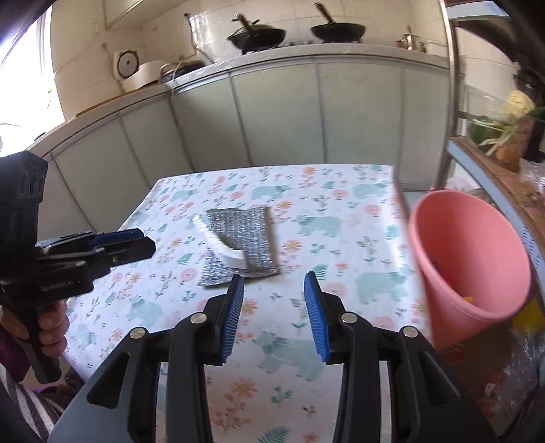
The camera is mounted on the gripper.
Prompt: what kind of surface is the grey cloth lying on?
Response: a table with a white floral cover

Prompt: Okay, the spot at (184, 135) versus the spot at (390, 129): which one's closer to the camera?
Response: the spot at (390, 129)

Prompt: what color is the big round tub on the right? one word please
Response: pink

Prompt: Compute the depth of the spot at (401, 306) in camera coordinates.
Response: 162 millimetres

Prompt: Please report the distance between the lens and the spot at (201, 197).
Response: 383 millimetres

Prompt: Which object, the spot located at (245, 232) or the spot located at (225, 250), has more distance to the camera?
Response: the spot located at (245, 232)

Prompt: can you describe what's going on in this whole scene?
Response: a table with a floral cover has a folded grey cloth on it, with a white curved object lying on top. two black gripper fingers reach in from the bottom, and someone on the left is holding a black device. there's a round tub and some shelves on the right, and pans sit on a ledge at the back.

